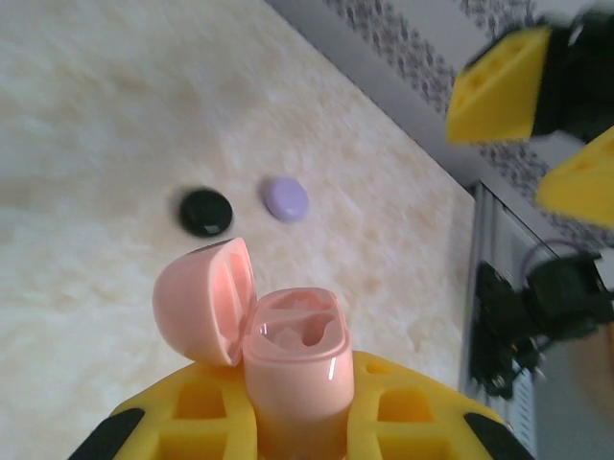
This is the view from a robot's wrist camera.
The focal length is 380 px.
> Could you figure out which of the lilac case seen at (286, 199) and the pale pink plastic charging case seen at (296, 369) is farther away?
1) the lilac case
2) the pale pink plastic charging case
1)
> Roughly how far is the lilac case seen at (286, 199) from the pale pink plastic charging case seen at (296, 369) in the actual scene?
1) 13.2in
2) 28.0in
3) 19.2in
1)
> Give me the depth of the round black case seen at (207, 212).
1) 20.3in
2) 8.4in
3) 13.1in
3)
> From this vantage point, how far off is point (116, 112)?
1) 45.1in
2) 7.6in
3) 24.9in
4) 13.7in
4)
